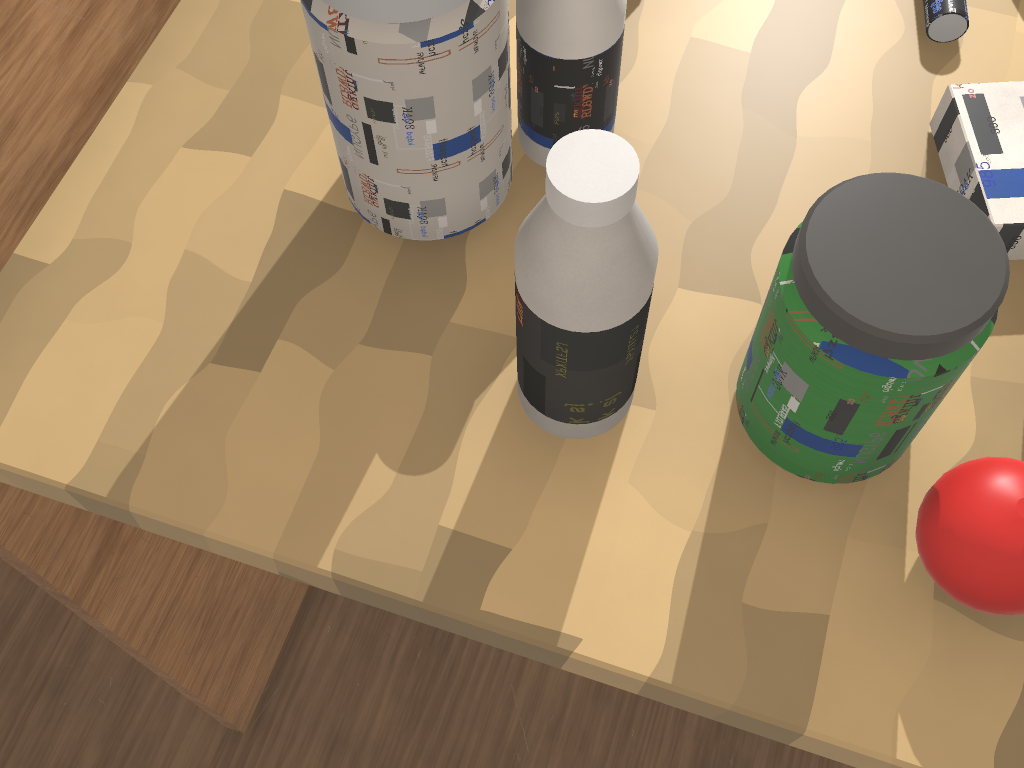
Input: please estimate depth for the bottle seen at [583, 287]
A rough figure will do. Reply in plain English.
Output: From where the picture was taken, the bottle seen at [583, 287] is about 0.37 m away.
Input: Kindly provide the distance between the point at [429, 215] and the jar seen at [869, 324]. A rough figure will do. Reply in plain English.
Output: The actual distance between the point at [429, 215] and the jar seen at [869, 324] is close to 0.22 m.
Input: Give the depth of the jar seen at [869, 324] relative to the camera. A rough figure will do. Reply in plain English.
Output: The camera is separated from the jar seen at [869, 324] by 0.36 m.
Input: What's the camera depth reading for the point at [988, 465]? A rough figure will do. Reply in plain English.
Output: The camera's distance to the point at [988, 465] comes out to 0.41 m.
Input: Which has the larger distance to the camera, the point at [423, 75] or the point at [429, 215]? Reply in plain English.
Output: Between the point at [423, 75] and the point at [429, 215], the more distant from the lens is the point at [429, 215].
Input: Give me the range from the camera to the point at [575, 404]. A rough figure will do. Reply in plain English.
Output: Along the camera's viewing axis, the point at [575, 404] is 0.44 m out.
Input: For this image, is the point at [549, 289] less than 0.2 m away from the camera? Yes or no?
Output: No.
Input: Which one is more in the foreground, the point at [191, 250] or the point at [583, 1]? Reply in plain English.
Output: Looking at the point at [191, 250] and the point at [583, 1], the camera sits closer to the point at [583, 1].
